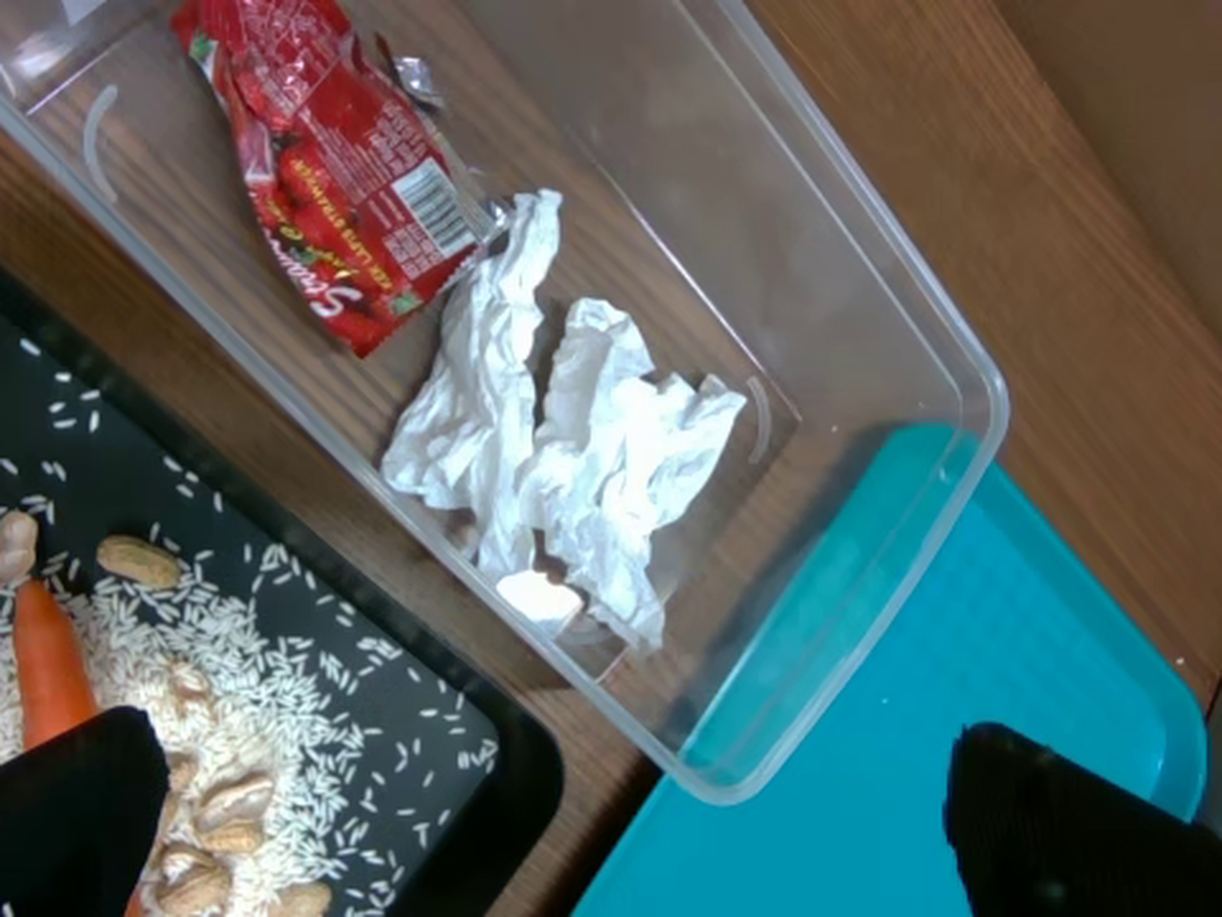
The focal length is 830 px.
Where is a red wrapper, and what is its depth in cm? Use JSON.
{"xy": [365, 215], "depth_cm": 28.0}
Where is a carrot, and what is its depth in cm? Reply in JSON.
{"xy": [59, 704], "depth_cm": 24.3}
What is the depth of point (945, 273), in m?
0.421
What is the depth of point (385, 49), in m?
0.295
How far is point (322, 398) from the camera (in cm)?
29.8
